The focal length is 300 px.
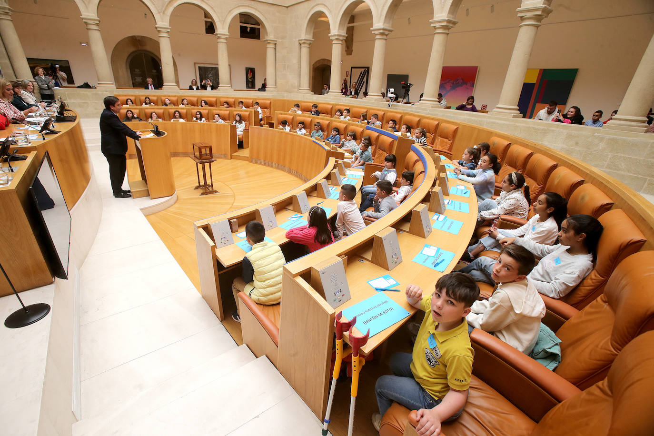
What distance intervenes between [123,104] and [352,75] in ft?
33.8

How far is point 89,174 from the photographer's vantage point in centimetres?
429

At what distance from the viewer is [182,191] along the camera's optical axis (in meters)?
5.73

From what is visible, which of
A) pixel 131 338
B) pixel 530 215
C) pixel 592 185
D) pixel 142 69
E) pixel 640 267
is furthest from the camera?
pixel 142 69

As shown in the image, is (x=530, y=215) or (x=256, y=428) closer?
(x=256, y=428)

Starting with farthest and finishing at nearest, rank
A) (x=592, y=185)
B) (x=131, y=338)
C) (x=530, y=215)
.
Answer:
1. (x=530, y=215)
2. (x=592, y=185)
3. (x=131, y=338)

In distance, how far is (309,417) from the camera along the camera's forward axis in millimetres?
1660

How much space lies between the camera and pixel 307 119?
8.30 m

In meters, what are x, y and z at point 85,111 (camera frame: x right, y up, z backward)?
(-7.81, 3.46, -9.61)

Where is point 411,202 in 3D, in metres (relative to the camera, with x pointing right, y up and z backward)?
(0.79, 0.15, -2.79)

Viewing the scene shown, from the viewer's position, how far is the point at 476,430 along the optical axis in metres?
1.30

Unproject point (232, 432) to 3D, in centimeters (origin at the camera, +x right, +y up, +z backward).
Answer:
(-50, -113, -156)

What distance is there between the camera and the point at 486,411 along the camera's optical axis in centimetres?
139

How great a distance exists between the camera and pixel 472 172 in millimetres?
4453

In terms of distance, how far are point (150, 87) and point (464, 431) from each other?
14394 mm

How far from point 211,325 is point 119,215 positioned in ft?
8.86

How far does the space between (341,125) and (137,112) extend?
5805 mm

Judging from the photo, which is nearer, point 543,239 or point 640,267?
point 640,267

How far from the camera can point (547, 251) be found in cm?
247

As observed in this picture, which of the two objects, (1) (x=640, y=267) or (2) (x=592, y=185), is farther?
(2) (x=592, y=185)

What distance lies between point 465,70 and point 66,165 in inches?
468

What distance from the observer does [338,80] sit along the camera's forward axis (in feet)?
35.2

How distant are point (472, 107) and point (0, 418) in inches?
358
